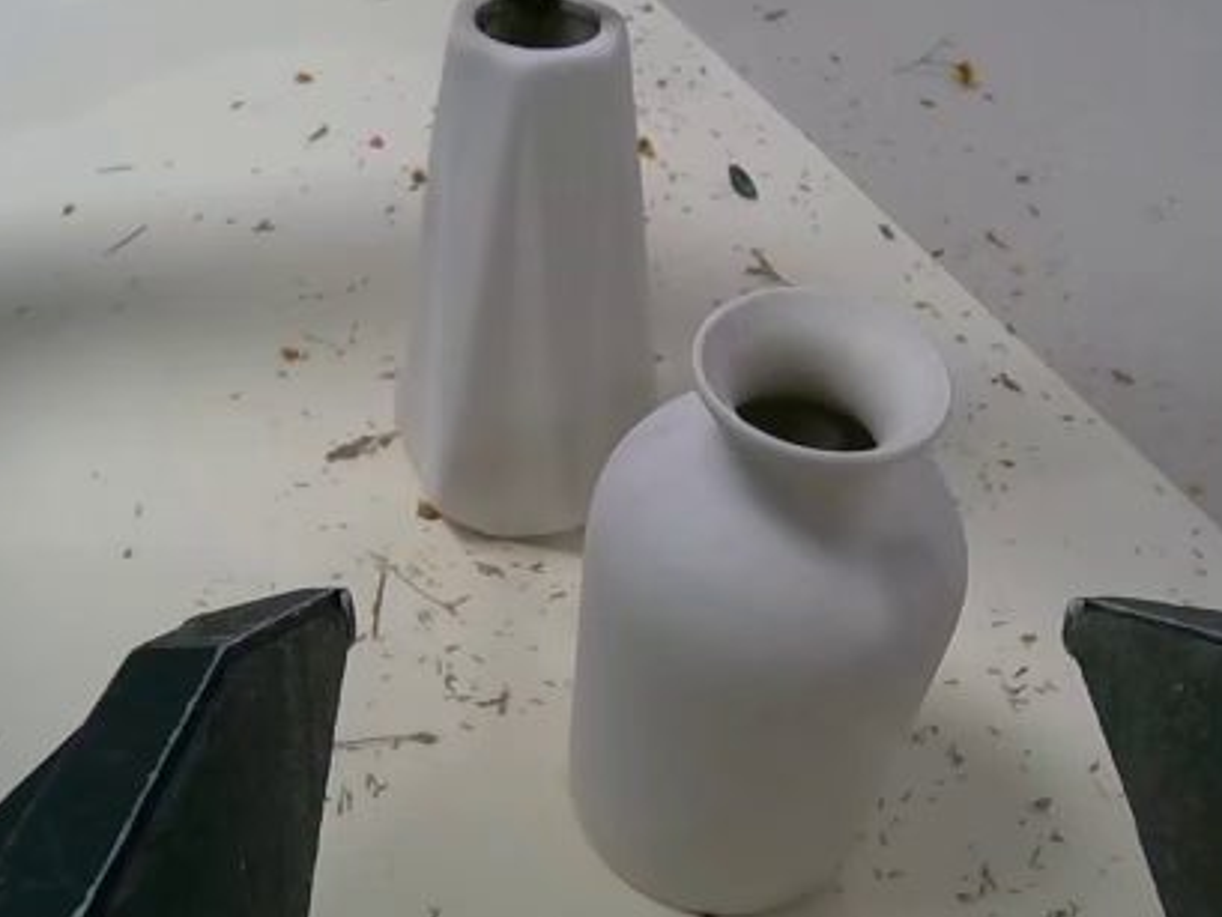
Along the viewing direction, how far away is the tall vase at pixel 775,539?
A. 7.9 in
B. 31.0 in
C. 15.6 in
A
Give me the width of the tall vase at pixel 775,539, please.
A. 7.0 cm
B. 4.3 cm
A
